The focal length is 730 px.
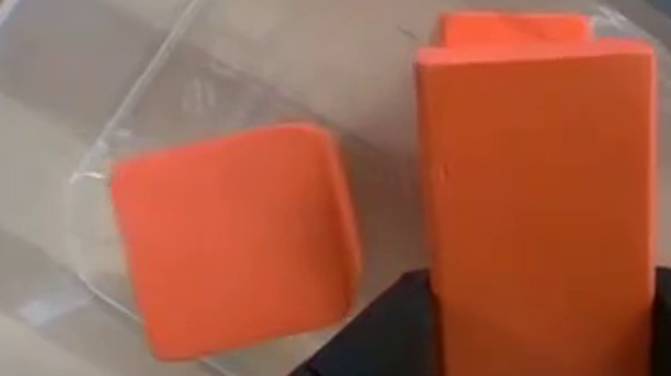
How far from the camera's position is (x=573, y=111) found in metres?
0.085

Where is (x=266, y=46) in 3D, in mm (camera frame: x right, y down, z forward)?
(-15, -33, 174)

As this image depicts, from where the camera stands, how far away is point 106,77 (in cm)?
17.7

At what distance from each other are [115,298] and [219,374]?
1.15 inches

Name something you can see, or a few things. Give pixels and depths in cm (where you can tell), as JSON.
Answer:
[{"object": "orange bar", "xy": [539, 228], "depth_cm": 8.9}, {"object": "clear bin", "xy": [30, 19]}]

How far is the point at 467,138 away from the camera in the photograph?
8.8 centimetres

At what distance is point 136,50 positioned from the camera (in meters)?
0.177

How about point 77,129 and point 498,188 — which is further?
point 77,129

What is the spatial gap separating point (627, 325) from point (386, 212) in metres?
0.087

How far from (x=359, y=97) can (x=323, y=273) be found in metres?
0.073

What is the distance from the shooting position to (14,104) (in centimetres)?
17.9

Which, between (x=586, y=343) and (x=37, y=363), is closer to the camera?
(x=586, y=343)

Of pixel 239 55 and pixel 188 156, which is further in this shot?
pixel 239 55

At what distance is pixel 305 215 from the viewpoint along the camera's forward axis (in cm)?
10.8

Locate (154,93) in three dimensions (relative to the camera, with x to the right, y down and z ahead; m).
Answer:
(-0.040, -0.022, 0.176)

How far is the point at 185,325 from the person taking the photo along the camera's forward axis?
109 mm

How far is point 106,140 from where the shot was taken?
177mm
